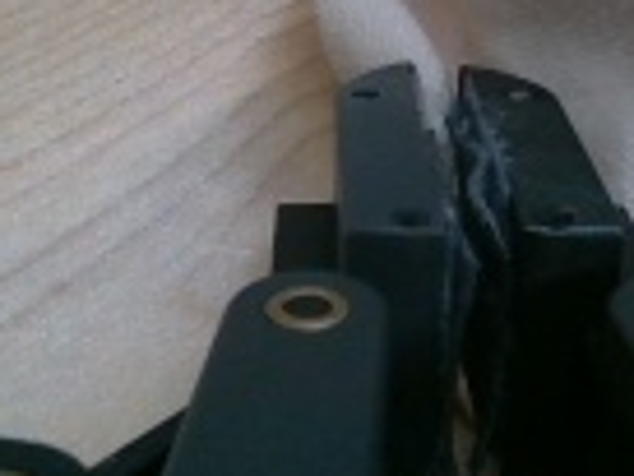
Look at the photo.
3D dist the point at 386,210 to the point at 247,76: 1.7 in.
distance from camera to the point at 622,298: 2.8 in.
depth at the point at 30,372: 3.8 in.
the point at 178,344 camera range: 4.0 in.
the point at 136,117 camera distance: 4.3 in.
